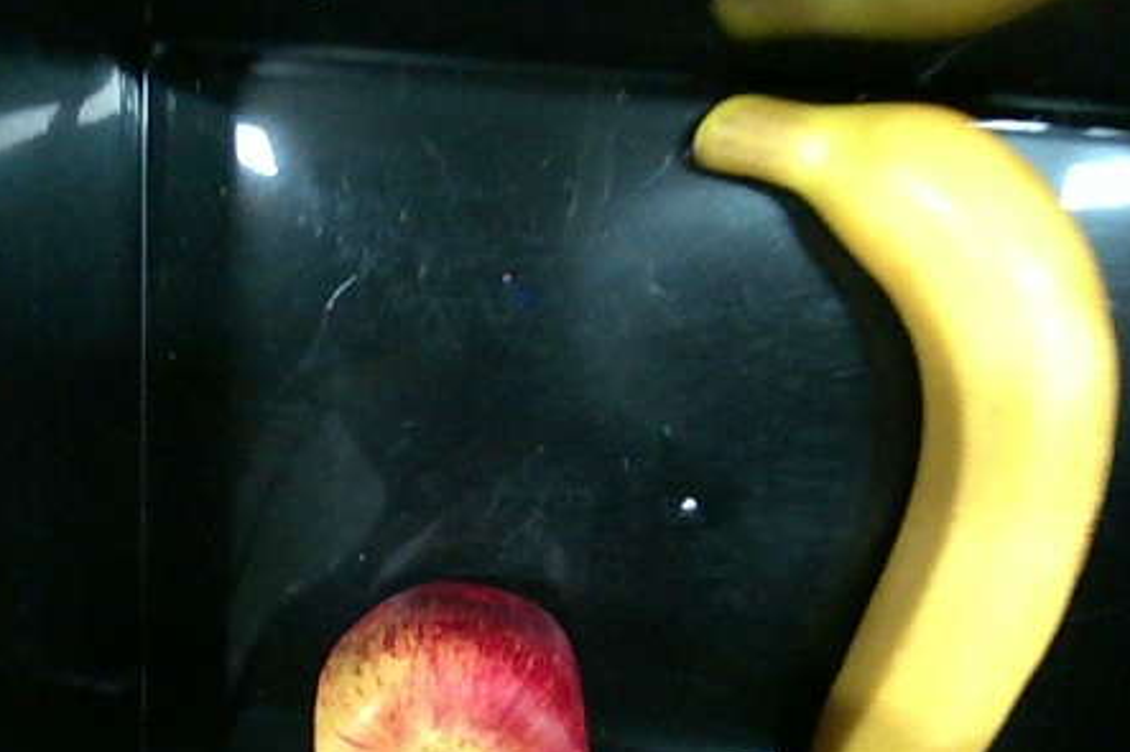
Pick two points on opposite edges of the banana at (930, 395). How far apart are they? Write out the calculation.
Real span ≈ 14.9 cm
Edge pixels: (881, 106), (989, 744)
Apparent span = √((989 − 881)² + (744 − 106)²) = 647 px
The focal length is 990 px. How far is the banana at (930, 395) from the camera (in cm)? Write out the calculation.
Distance from the camera = focal length × real span ÷ apparent span = 990 × 14.9 ÷ 647 = 22.8 cm
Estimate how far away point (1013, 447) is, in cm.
21.4
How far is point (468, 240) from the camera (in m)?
0.251
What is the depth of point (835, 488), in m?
0.258
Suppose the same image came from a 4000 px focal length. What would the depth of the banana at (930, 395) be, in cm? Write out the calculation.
Distance from the camera = focal length × real span ÷ apparent span = 4000 × 14.9 ÷ 647 = 92.1 cm
